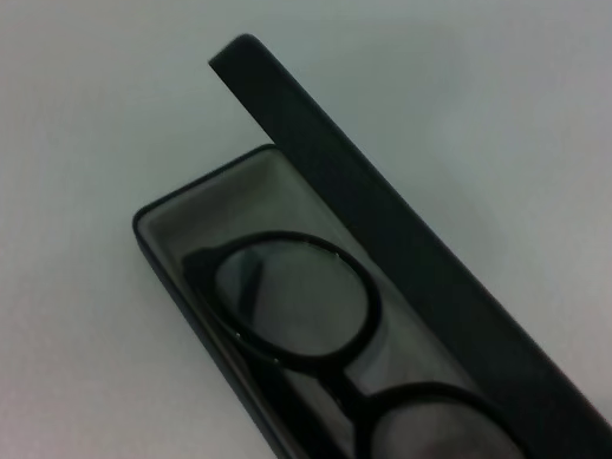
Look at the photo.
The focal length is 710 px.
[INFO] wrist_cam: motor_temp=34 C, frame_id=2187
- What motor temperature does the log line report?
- The log line reports a motor temperature of 34 C.
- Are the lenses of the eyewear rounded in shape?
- Yes, the lenses are rounded.
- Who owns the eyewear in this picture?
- Can't tell from the photo.
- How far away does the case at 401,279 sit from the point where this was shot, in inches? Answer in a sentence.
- The depth of the case at 401,279 is 7.4 in.
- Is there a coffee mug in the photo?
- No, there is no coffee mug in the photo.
